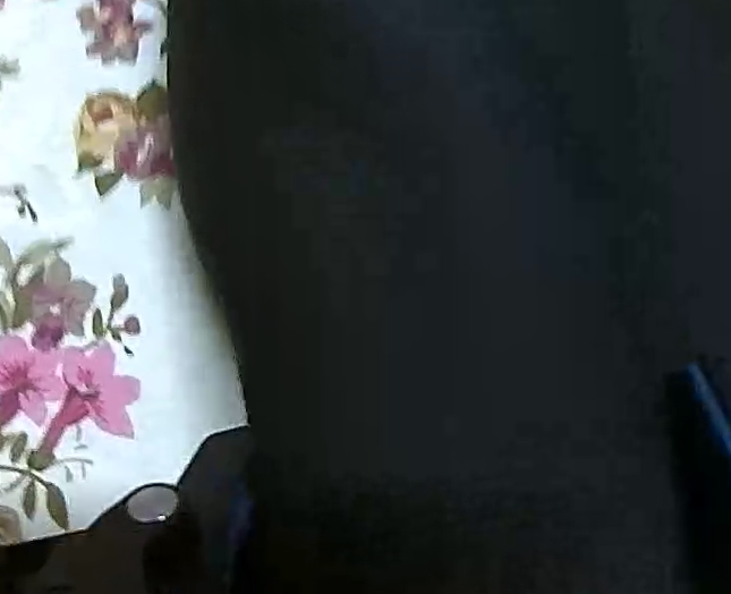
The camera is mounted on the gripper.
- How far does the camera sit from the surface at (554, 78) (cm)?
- Maybe 14.5 centimeters.
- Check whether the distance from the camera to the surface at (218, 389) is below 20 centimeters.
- yes
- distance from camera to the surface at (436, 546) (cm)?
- About 9.4 centimeters.
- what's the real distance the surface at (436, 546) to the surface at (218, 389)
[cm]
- Somewhere around 6.0 centimeters.
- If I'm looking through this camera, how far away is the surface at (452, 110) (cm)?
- The camera is 13.2 centimeters from the surface at (452, 110).
